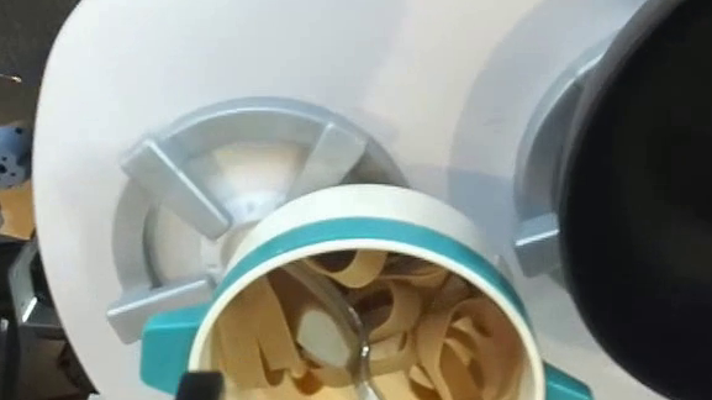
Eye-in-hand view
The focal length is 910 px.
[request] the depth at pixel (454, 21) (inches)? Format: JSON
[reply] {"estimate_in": 13.5}
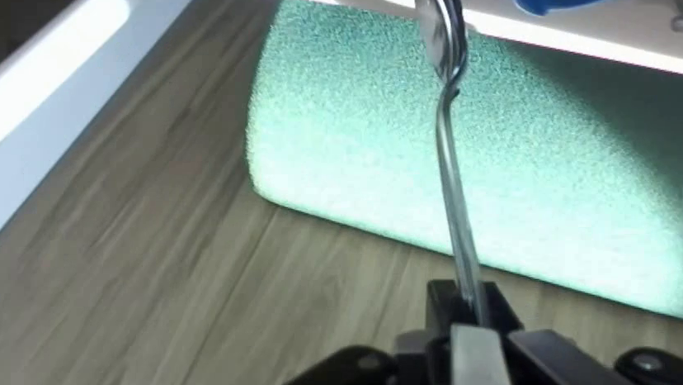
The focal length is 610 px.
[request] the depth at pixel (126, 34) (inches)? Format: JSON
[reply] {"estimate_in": 41.7}
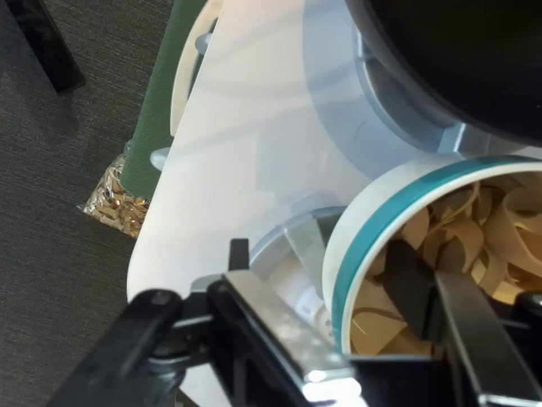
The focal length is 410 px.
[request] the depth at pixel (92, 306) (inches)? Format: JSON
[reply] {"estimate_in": 43.9}
